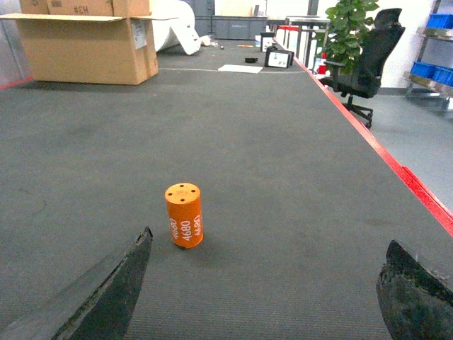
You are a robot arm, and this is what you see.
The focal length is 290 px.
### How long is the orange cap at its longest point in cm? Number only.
9.0

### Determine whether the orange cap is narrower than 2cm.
no

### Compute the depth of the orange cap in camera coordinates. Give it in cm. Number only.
35.8

